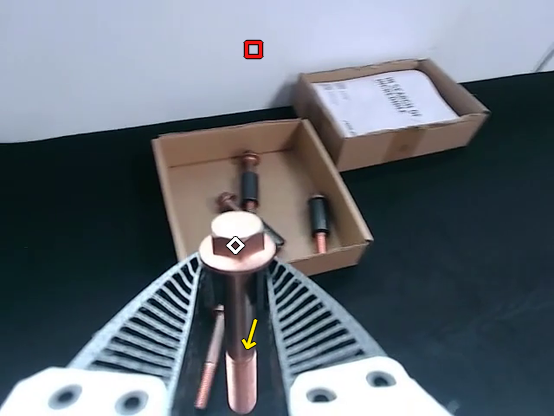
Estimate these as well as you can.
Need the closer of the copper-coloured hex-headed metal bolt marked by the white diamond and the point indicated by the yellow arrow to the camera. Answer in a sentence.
It looks like the copper-coloured hex-headed metal bolt marked by the white diamond is nearer.

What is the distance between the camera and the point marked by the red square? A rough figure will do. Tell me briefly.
51 cm, roughly.

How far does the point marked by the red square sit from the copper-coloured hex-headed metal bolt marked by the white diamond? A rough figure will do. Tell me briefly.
Close to 45 cm.

